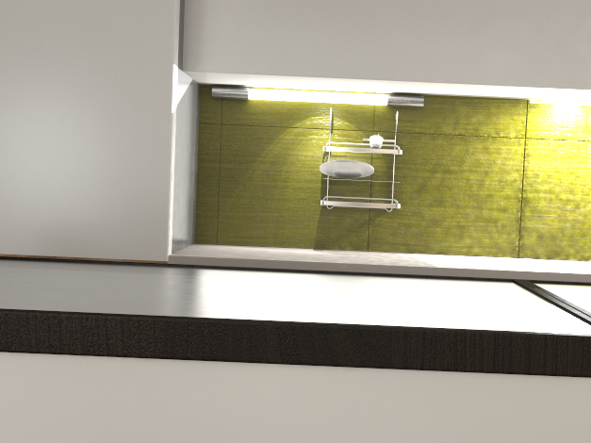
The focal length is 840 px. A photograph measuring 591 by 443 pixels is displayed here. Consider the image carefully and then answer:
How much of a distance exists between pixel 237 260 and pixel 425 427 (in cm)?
141

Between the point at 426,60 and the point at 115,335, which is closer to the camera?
the point at 115,335

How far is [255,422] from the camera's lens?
1.08 meters

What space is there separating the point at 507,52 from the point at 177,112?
3.29 feet

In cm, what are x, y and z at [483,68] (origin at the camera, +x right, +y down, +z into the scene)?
(57, -46, 250)

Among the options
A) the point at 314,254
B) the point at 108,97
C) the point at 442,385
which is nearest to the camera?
the point at 442,385

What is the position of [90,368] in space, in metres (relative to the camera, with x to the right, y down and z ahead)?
(-0.26, 0.19, 1.08)

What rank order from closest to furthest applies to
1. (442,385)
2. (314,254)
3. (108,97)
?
(442,385), (108,97), (314,254)

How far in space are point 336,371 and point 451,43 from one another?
5.45 ft

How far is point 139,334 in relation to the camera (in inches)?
42.3

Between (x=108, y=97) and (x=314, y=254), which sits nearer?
(x=108, y=97)

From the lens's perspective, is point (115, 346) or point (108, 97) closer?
point (115, 346)

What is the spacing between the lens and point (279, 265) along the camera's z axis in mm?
2428

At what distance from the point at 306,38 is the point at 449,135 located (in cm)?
64

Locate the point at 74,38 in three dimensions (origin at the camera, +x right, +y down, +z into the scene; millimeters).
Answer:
(-626, -521, 2422)

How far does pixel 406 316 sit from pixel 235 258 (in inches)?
50.8

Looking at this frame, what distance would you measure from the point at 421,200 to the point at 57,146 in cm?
120

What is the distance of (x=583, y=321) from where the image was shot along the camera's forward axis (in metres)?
1.19

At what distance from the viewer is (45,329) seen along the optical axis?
1080mm

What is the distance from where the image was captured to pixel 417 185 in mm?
2858

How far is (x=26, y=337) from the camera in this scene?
42.6 inches

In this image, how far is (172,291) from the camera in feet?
4.43

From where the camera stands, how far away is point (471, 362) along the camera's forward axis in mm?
1056
